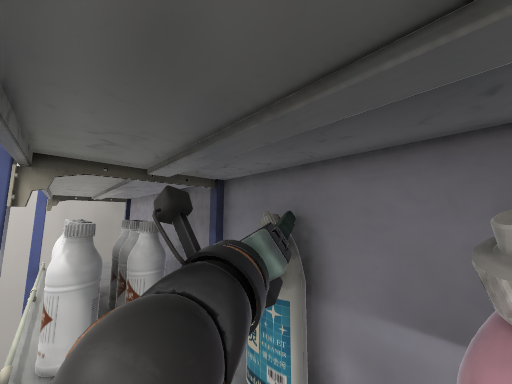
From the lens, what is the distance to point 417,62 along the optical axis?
0.294 feet

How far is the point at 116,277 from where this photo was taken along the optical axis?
500 millimetres

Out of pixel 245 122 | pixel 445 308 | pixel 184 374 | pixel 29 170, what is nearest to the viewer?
pixel 184 374

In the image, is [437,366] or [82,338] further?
[437,366]

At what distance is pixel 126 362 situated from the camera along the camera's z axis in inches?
2.59

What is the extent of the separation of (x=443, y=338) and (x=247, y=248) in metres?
0.22

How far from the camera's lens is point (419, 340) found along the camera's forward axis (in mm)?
204

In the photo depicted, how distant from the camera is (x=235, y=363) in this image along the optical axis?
0.10 meters

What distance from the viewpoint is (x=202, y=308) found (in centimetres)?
10.1

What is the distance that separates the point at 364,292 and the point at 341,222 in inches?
3.53

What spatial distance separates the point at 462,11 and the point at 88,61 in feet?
0.57

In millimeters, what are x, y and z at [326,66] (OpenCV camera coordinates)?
(39, -70, 108)

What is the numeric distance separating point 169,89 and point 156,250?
1.230 ft

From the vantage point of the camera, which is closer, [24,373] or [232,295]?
[232,295]

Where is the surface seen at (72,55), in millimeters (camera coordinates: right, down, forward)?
(-96, -71, 101)

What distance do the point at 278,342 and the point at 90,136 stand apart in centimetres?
32.4

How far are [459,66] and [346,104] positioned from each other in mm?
50

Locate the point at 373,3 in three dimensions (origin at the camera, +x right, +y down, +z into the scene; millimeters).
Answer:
(46, -74, 76)

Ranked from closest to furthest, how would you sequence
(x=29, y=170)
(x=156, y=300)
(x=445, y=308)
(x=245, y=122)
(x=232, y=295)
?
(x=156, y=300)
(x=232, y=295)
(x=245, y=122)
(x=445, y=308)
(x=29, y=170)

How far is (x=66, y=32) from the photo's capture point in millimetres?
88

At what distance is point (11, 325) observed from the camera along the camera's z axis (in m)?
1.03

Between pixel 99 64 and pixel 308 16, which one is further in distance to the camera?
pixel 99 64

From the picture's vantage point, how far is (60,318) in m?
0.30
